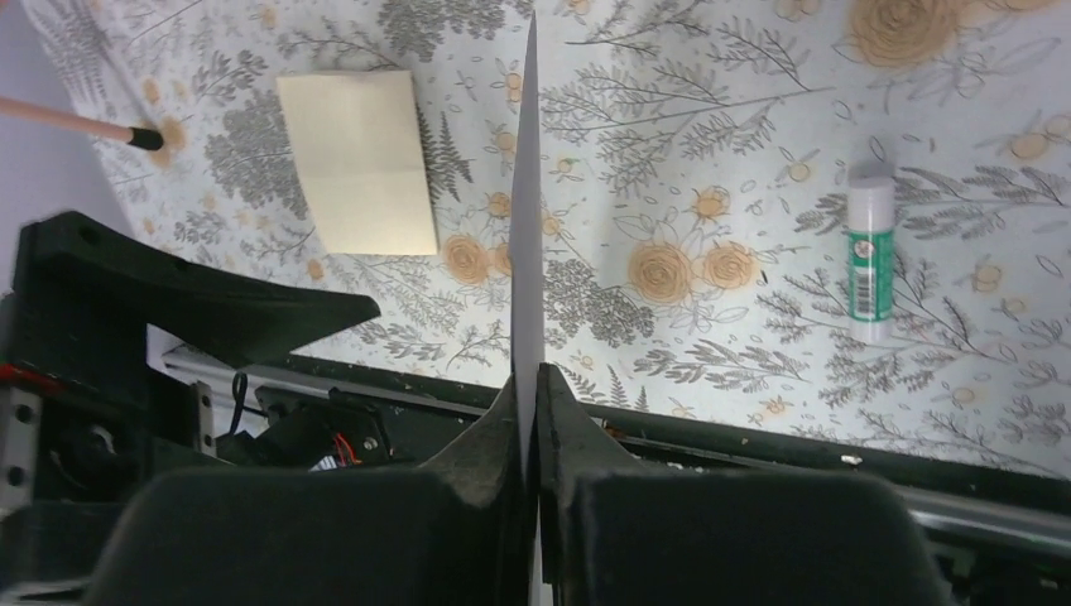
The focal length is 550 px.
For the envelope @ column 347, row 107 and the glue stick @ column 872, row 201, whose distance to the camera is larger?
envelope
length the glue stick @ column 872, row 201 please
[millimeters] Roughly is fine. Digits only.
84
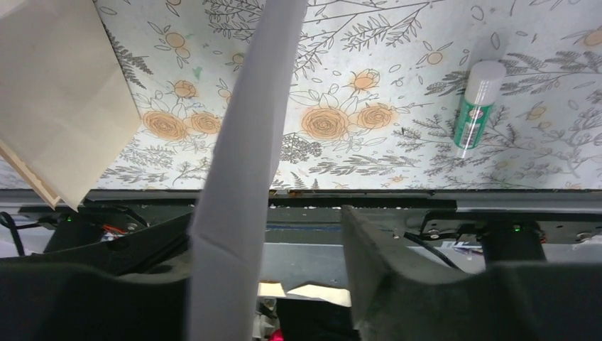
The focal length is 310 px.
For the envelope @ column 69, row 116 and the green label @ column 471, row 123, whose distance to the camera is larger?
green label
